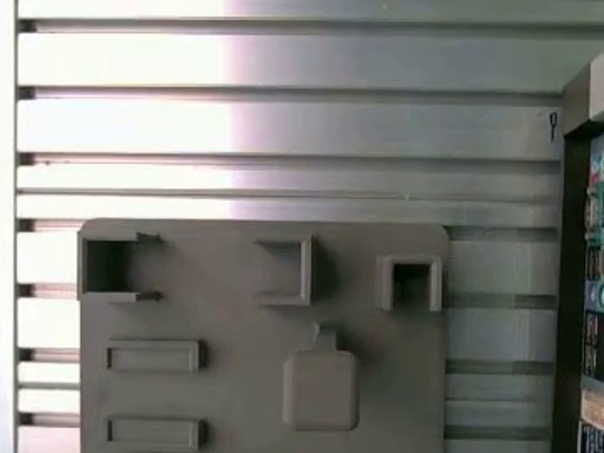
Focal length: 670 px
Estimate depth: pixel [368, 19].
Approx. 40.4 centimeters.
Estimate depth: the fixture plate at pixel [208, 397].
Approx. 39.0 centimeters.
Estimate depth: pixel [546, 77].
Approx. 39.5 centimeters.
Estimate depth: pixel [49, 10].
Approx. 41.7 centimeters.
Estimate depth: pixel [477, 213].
Approx. 39.4 centimeters.
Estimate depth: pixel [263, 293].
Approx. 38.8 centimeters.
